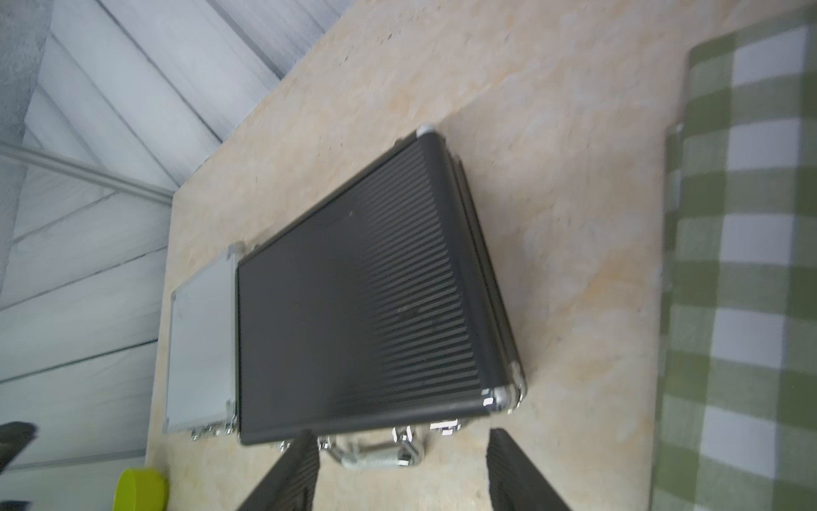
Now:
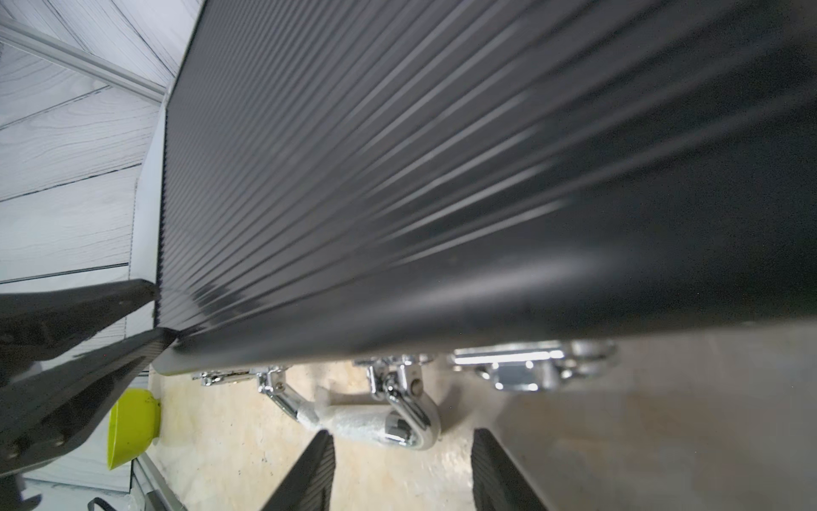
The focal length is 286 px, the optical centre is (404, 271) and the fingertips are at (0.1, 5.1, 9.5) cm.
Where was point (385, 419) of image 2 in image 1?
[397, 453]
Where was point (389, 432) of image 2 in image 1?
[400, 459]
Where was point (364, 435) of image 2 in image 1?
[386, 464]
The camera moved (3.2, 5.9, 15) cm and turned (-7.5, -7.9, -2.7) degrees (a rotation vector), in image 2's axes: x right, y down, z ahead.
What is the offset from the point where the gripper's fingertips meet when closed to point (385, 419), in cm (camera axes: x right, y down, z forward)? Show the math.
Same point in image 1: (397, 453)
Lens distortion: small, but non-square pixels can throw off triangulation
Depth by eye ≈ 11.9 cm
Right of the camera ≈ -0.8 cm
Down from the camera ≈ 5.7 cm
From the fingertips = (right, down, depth) - fingertips = (-0.8, 5.7, 11.9) - (0.1, 5.1, 9.5) = (-0.9, 0.6, 2.4) cm
Would closing now pinch that exact spot? no
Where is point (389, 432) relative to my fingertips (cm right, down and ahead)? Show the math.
Same point in image 1: (400, 459)
Lens distortion: small
With the camera's turn undone = (400, 459) rotated by (7.5, 7.9, 2.7) degrees = (431, 411)
Disparity in x = 431 - 389 = 42 px
Pixels from centre = 431 - 404 = 27 px
Depth = (focal length · move right - pixels from centre · move ahead) / disparity = (286 · 3.2 - 27 · 15) / 42 = (915.2 - 405) / 42 = 510.2 / 42 = 12.1 cm
Right of the camera ≈ -0.6 cm
Down from the camera ≈ 6.3 cm
From the fingertips = (right, down, depth) - fingertips = (-0.6, 6.3, 12.1) - (0.1, 5.1, 9.5) = (-0.7, 1.2, 2.6) cm
Would closing now pinch that exact spot? no
